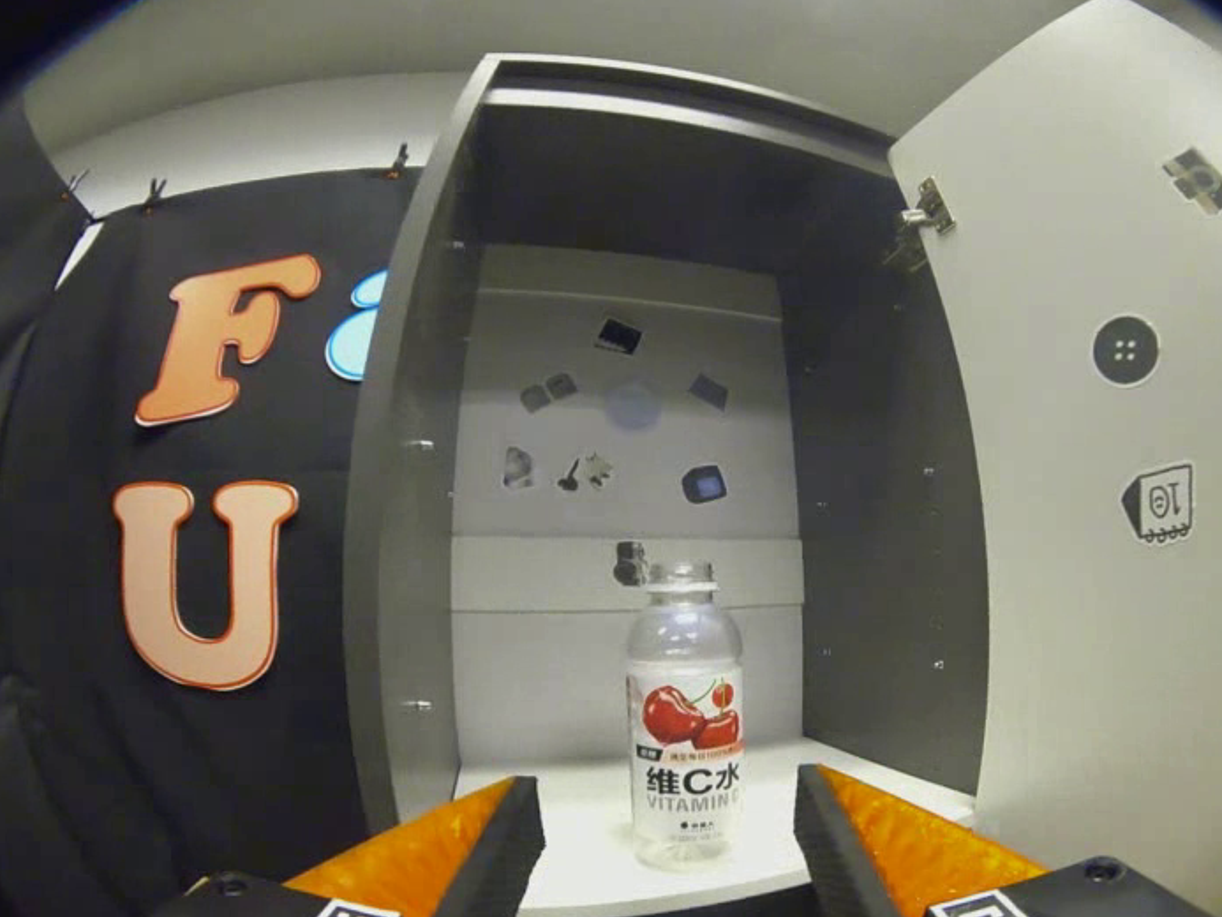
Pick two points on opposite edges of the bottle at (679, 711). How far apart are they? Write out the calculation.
Real size ≈ 6.1 cm
Edges: (628, 711), (745, 711)
Size in the image = 745 - 628 = 117 px
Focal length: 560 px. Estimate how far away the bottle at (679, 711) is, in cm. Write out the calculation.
Depth = focal length · real size / size in the image = 560 · 6.1 / 117 = 29.2 cm
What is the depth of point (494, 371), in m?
0.537
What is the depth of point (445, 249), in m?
0.301
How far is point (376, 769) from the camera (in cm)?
19.8
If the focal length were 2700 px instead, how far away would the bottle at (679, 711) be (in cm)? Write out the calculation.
Depth = focal length · real size / size in the image = 2700 · 6.1 / 117 = 140.8 cm
